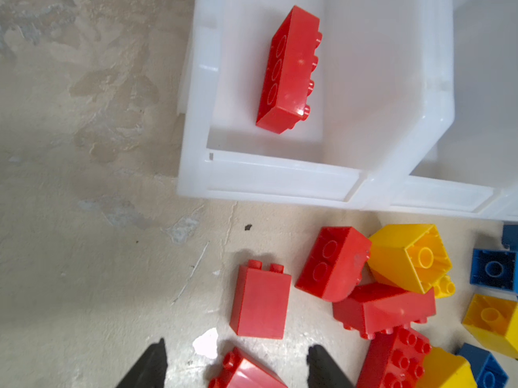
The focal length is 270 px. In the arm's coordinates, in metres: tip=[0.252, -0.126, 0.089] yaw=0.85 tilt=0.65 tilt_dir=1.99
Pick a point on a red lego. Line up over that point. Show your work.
Red lego: pixel (291, 62)
Spot straight below the gripper: (198, 311)
Gap right in the image ≈ 0.047 m
Gap up in the image ≈ 0.141 m
Image right, in the arm's axes = (cos(yaw), sin(yaw)) = (cos(0.85), sin(0.85)) = (0.660, 0.751)
Image up, in the arm's axes = (-sin(yaw), cos(yaw)) = (-0.751, 0.660)
Move = gap right × image right + gap up × image up = 0.047 × (0.660, 0.751) + 0.141 × (-0.751, 0.660) = (-0.075, 0.128) m
New position = tip + move = (0.252, -0.126) + (-0.075, 0.128) = (0.177, 0.002) m
Distance to move = √((-0.075)² + 0.128²) = 0.148 m
Lined up before the move (within 0.02 m)? 0.148 ≥ 0.02, so no
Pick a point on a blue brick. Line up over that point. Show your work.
Blue brick: pixel (491, 379)
Spot straight below the gripper: (198, 311)
Gap right in the image ≈ 0.236 m
Gap up in the image ≈ -0.063 m
Image right, in the arm's axes = (cos(yaw), sin(yaw)) = (cos(0.85), sin(0.85)) = (0.660, 0.751)
Image up, in the arm's axes = (-sin(yaw), cos(yaw)) = (-0.751, 0.660)
Move = gap right × image right + gap up × image up = 0.236 × (0.660, 0.751) + (-0.063) × (-0.751, 0.660) = (0.203, 0.136) m
New position = tip + move = (0.252, -0.126) + (0.203, 0.136) = (0.455, 0.010) m
Distance to move = √(0.203² + 0.136²) = 0.244 m
Lined up before the move (within 0.02 m)? 0.244 ≥ 0.02, so no
